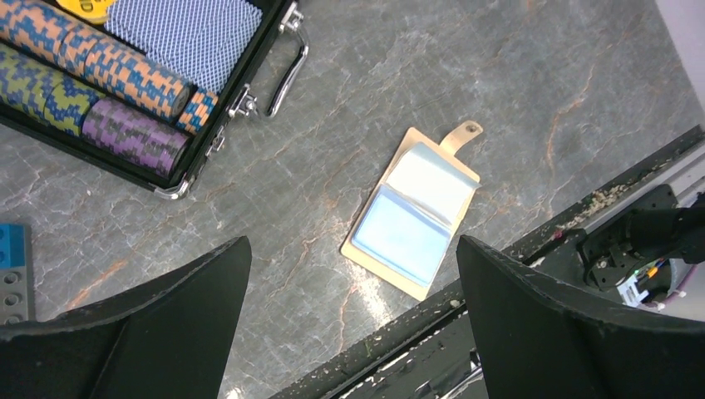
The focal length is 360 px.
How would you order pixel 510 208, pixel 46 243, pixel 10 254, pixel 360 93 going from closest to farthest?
pixel 10 254, pixel 46 243, pixel 360 93, pixel 510 208

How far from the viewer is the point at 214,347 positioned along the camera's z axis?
0.110 m

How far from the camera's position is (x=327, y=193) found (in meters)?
0.361

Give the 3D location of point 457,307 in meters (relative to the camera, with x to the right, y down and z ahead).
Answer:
(0.111, 0.119, 0.403)

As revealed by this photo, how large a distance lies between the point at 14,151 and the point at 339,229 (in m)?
0.274

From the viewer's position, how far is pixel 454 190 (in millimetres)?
390

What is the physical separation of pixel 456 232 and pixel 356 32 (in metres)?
0.246

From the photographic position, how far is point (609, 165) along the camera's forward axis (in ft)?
1.613

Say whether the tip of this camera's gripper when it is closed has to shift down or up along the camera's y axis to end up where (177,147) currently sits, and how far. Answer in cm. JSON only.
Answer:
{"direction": "up", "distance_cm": 6.0}

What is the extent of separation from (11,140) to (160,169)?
0.405 ft

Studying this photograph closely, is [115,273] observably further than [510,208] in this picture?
No

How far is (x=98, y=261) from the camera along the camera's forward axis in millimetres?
293

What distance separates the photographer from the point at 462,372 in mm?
383

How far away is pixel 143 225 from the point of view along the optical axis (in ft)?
1.005

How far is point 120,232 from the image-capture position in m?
0.301

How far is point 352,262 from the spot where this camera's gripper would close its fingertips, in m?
0.216

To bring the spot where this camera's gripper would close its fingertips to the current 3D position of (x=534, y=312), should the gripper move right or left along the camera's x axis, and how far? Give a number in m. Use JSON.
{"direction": "right", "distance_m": 0.044}

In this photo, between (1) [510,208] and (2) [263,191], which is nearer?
(2) [263,191]

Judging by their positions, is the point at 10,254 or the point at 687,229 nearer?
the point at 10,254

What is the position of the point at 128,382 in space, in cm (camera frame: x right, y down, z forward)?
(-4.5, 3.5, 6.9)

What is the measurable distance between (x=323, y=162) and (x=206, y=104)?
0.397 ft

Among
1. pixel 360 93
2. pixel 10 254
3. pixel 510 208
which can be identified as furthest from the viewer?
pixel 510 208

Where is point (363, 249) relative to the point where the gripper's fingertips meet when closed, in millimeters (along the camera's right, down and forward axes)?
(7, 30, 209)

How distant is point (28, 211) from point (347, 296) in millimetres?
275

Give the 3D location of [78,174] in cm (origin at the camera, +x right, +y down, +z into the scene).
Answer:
(-23.2, -2.2, 29.5)

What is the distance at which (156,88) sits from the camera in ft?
0.915

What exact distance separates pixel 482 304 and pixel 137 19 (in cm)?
34.3
